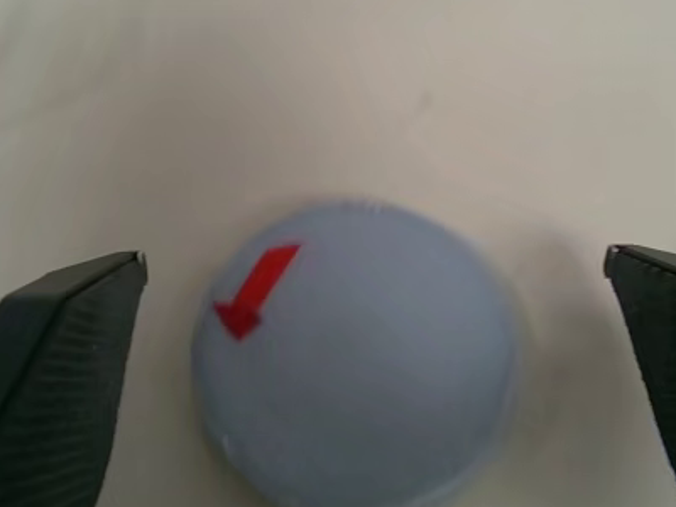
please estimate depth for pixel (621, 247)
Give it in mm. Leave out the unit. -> 92
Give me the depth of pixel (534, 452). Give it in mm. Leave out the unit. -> 93
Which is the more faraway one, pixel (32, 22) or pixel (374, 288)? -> pixel (32, 22)
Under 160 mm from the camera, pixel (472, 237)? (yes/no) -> Yes.
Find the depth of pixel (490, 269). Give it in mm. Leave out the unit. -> 108
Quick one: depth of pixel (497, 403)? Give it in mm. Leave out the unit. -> 96
